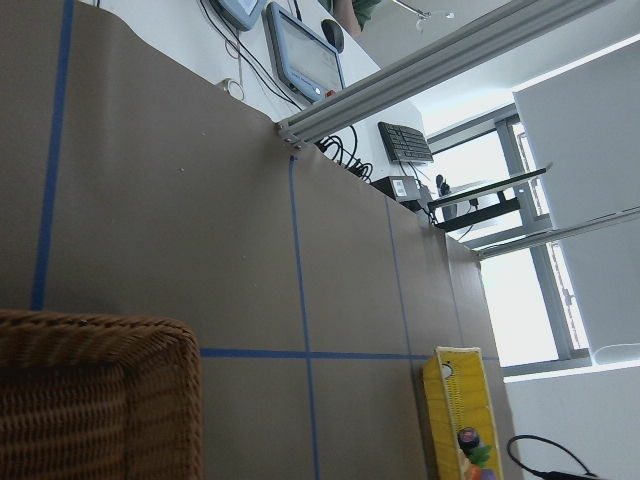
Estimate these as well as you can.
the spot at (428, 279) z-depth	1.24 m
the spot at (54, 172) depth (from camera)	0.45 m
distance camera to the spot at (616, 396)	2.37 m
